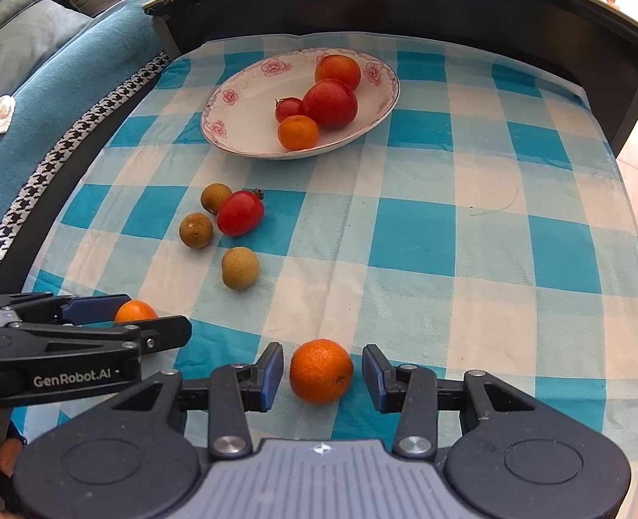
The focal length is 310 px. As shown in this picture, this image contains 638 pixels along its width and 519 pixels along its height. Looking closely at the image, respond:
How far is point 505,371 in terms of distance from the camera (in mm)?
150

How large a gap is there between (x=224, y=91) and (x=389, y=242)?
236 millimetres

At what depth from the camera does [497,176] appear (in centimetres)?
21.4

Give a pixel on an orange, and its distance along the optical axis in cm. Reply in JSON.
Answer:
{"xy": [321, 370], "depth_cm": 13.0}

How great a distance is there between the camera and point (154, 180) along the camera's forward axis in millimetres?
282

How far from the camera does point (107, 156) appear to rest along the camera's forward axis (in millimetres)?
315

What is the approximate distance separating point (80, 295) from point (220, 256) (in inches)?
5.95

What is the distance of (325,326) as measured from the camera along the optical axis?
187 mm

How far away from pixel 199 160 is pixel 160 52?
29.0 cm

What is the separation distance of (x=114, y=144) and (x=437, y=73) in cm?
40.0

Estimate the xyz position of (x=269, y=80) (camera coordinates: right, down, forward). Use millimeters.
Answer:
(-55, -202, 310)

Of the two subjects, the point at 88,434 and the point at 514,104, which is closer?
the point at 88,434

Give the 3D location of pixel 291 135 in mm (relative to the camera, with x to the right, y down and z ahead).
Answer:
(-22, -99, 238)

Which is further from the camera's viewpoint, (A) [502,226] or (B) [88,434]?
(A) [502,226]

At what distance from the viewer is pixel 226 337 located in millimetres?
194

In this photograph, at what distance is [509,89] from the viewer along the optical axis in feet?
0.865

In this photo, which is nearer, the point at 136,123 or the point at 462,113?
the point at 462,113

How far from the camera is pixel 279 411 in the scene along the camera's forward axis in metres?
0.166
